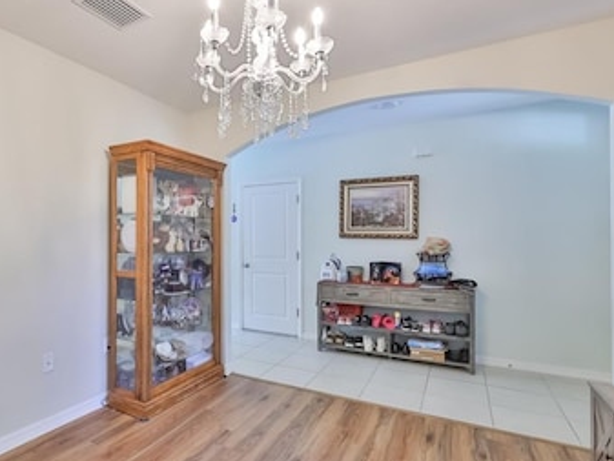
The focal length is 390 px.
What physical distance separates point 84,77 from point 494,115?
386cm

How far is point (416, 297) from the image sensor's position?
13.7 feet

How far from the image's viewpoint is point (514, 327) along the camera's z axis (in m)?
4.27

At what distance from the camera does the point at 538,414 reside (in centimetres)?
317

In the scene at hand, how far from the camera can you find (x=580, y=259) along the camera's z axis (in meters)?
4.12

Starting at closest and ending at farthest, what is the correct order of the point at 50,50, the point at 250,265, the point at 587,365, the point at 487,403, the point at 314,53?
the point at 314,53 < the point at 50,50 < the point at 487,403 < the point at 587,365 < the point at 250,265

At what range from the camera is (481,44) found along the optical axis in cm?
273

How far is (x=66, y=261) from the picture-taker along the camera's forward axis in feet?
7.79

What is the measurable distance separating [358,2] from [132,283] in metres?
2.32

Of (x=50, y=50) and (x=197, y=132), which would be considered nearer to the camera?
(x=50, y=50)

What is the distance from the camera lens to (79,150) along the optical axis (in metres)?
2.46

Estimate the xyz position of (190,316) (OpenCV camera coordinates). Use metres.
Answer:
(-1.06, 0.74, 3.22)

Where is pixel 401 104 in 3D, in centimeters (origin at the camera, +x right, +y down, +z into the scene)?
(79, -118, 383)

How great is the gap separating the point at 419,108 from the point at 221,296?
103 inches

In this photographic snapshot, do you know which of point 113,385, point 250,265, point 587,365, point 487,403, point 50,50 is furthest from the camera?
point 250,265

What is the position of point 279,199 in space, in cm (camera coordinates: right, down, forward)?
(-45, -41, 501)

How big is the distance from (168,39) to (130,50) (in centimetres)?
31

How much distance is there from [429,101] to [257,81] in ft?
8.24

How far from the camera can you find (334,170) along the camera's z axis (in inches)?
189

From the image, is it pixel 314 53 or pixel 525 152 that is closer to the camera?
pixel 314 53

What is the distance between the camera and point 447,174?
14.6 feet

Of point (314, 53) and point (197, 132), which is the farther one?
point (197, 132)

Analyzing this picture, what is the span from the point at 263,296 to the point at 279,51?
325cm
